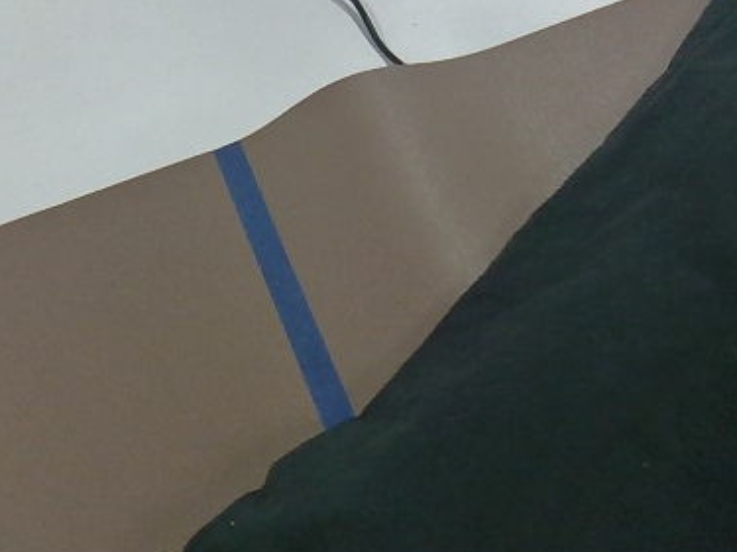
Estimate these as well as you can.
> Let me know the depth of the spot at pixel <232, 138>.
a) 471 millimeters
b) 863 millimeters
a) 471 millimeters
> Estimate depth: the spot at pixel <433, 258>.
a) 144 millimeters
b) 301 millimeters
b) 301 millimeters
> More than 300 millimeters between the camera and the spot at pixel <311, 55>?
a) No
b) Yes
b) Yes
> The spot at pixel <523, 460> vs the spot at pixel <34, 44>, which is nearer the lens?
a) the spot at pixel <523, 460>
b) the spot at pixel <34, 44>
a) the spot at pixel <523, 460>
> closer one? the spot at pixel <659, 91> / the spot at pixel <413, 10>
a) the spot at pixel <413, 10>
b) the spot at pixel <659, 91>
b) the spot at pixel <659, 91>
> Report the point-to-point distance between the spot at pixel <433, 258> and the spot at pixel <311, 55>.
a) 233 millimeters
b) 153 millimeters
a) 233 millimeters
